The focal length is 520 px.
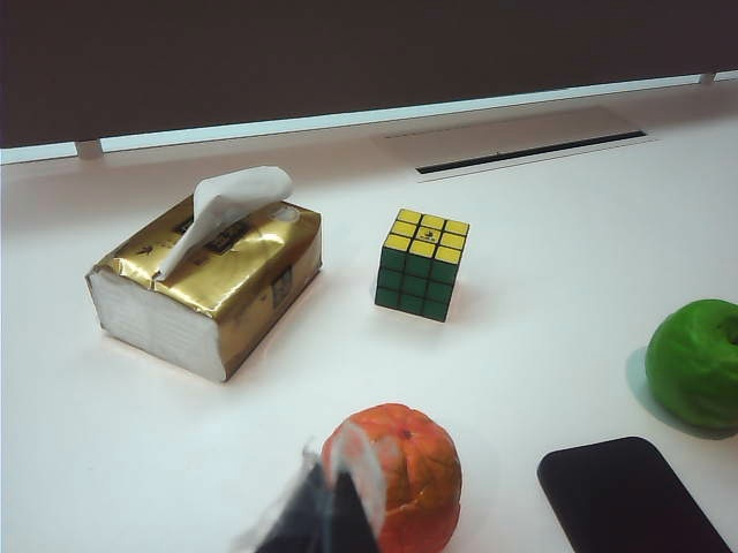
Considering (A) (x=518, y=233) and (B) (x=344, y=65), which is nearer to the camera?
(A) (x=518, y=233)

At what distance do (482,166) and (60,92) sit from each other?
0.435 meters

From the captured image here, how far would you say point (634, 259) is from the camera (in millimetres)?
495

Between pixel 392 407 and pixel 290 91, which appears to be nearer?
pixel 392 407

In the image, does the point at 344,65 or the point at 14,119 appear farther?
the point at 344,65

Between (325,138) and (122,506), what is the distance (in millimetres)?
460

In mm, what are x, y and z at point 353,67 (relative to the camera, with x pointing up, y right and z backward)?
(242, -29, -602)

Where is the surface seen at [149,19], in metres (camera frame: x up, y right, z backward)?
(0.236, -0.209, -0.479)

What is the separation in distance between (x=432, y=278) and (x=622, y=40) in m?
0.614

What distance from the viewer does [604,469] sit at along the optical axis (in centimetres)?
31.0

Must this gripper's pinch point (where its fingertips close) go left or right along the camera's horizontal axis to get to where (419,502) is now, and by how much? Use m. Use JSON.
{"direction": "right", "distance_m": 0.027}

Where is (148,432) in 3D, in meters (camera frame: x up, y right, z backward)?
(-0.091, -0.135, -0.308)

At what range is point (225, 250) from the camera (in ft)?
1.142

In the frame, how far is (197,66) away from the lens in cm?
52.4

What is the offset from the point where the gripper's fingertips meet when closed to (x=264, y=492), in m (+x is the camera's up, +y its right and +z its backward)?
(-0.080, -0.053, -0.192)

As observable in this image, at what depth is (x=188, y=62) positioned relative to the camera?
0.518 meters

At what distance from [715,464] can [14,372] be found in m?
0.444

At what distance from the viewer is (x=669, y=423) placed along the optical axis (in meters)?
0.350

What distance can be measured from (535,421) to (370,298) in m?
0.153

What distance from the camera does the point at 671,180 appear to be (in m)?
0.632

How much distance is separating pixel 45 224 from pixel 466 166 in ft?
1.396

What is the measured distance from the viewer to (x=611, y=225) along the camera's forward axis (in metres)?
0.538

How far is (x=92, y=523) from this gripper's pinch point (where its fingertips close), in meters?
0.235

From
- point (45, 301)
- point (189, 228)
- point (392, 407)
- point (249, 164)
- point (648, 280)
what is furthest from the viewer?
point (249, 164)

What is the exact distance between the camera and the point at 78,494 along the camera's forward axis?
0.277 meters

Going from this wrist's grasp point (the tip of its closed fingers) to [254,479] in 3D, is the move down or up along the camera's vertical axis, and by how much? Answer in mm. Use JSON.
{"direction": "down", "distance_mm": 75}

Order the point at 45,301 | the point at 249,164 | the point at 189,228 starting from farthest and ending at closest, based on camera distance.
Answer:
the point at 249,164, the point at 45,301, the point at 189,228
